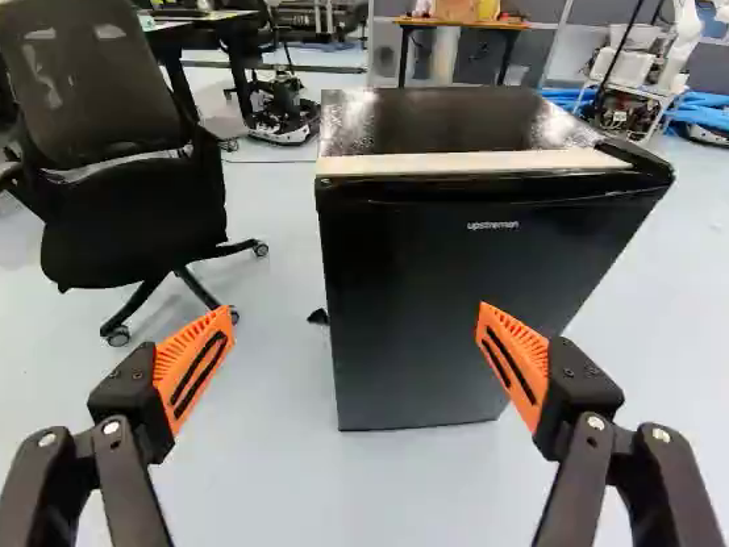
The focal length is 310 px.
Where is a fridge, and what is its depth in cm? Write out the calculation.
Position in the image: (448, 278)
Edges: (323, 257), (616, 257)
Size in the image = 616 - 323 = 293 px
Real size ~ 44.0 cm
Distance = focal length * real size / size in the image = 310 * 44.0 / 293 = 46.6 cm
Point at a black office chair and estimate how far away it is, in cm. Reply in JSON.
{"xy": [117, 166], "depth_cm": 95.9}
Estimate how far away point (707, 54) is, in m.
2.326
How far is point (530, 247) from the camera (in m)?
0.444
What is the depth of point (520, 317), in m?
0.556
